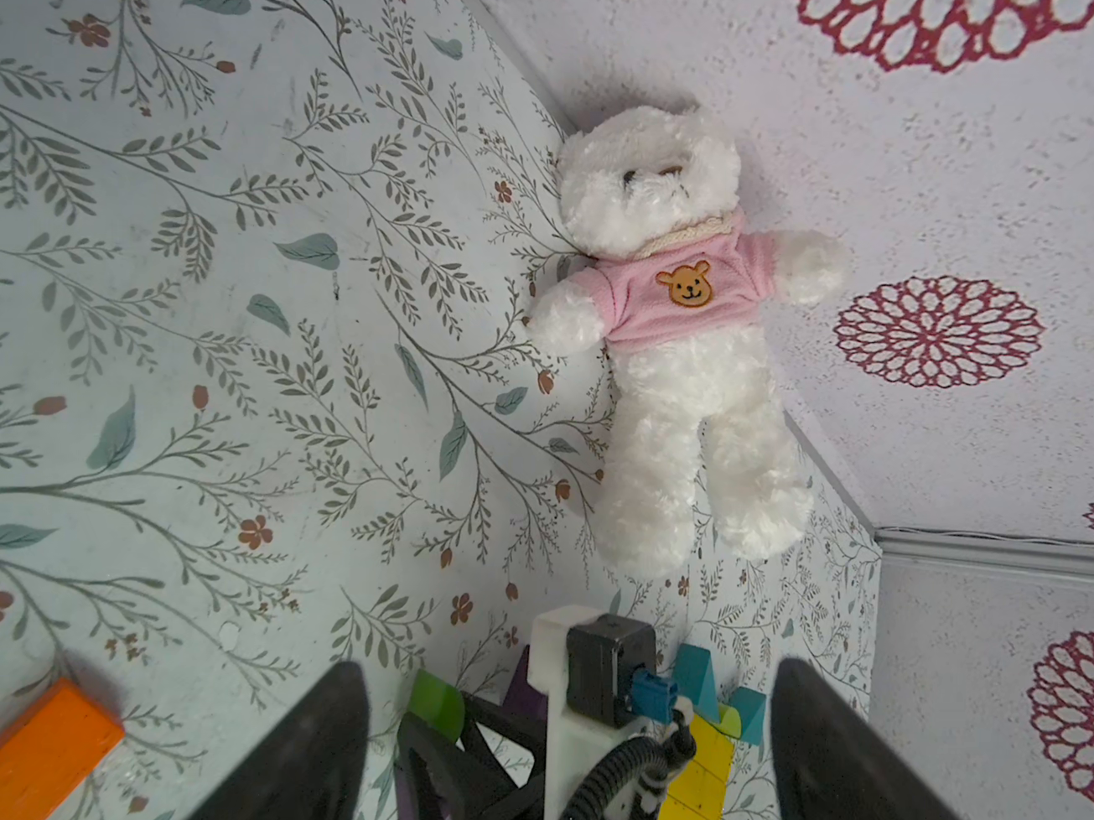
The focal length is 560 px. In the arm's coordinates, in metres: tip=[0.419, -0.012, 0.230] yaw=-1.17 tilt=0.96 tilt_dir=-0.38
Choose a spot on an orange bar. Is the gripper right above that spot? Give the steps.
Orange bar: at (16, 783)
Where the gripper would land: (222, 550)
Offset right in the picture ≈ -0.060 m
Offset up in the picture ≈ -0.065 m
Picture right, in the arm's axes = (cos(yaw), sin(yaw)) = (cos(-1.17), sin(-1.17)) = (0.390, -0.921)
Picture up, in the arm's axes = (-sin(yaw), cos(yaw)) = (0.921, 0.390)
Move = offset right × picture right + offset up × picture up = -0.060 × (0.390, -0.921) + (-0.065) × (0.921, 0.390) = (-0.083, 0.030) m
Target = tip + move = (0.419, -0.012) + (-0.083, 0.030) = (0.336, 0.018) m
Length of the move = √((-0.083)² + 0.030²) = 0.088 m
Lined up (within 0.02 m)? 0.088 ≥ 0.02, so no
